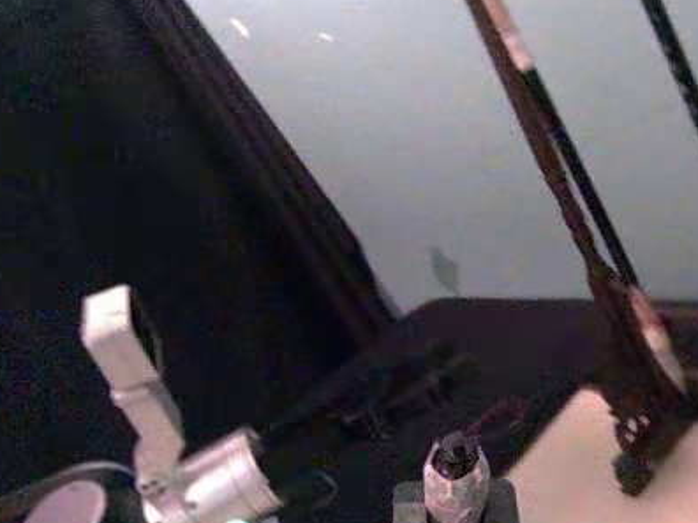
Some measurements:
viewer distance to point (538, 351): 26.4 in
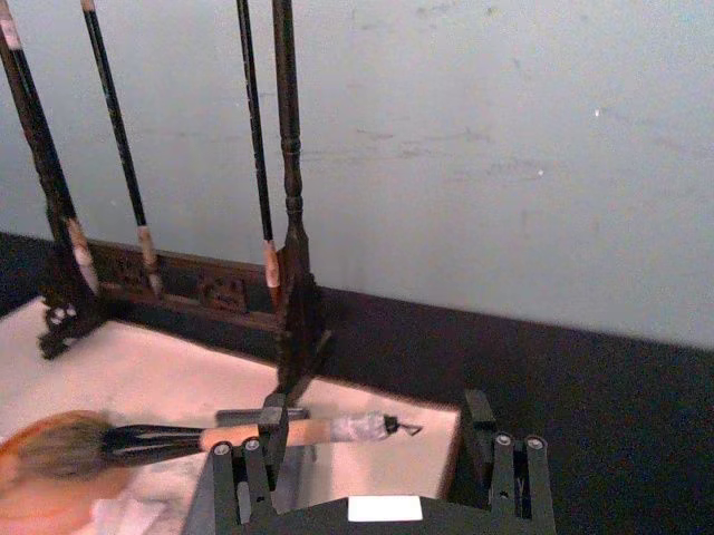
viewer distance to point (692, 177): 14.0 in
